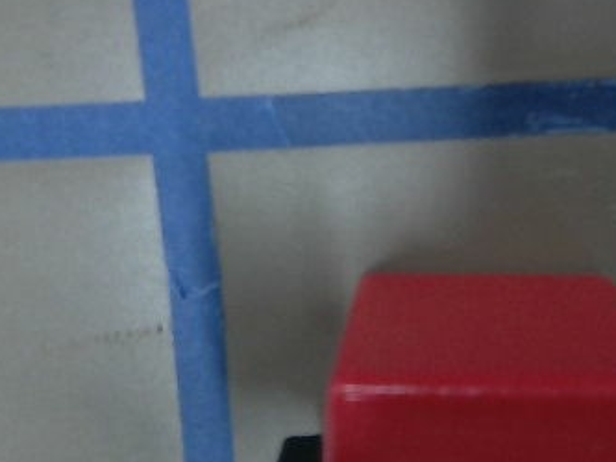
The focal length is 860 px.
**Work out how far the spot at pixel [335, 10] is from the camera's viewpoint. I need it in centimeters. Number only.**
15.4

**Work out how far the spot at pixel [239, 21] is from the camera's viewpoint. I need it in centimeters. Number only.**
15.7

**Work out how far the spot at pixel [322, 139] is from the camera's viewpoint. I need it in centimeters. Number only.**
16.1

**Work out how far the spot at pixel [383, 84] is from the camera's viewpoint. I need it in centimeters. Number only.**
15.7

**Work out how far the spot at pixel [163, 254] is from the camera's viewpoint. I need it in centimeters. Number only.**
17.0

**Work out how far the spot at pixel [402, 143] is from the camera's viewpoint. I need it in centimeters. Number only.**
15.9

